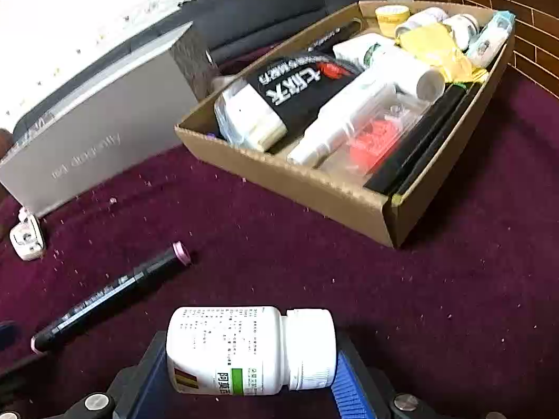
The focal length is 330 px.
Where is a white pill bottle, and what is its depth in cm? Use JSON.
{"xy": [220, 350], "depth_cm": 10.1}
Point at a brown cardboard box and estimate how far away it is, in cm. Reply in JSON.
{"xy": [369, 213], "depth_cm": 13.4}
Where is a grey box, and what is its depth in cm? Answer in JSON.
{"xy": [121, 118], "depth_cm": 28.3}
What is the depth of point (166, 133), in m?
0.30
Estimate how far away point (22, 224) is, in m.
0.34
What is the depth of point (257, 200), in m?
0.21
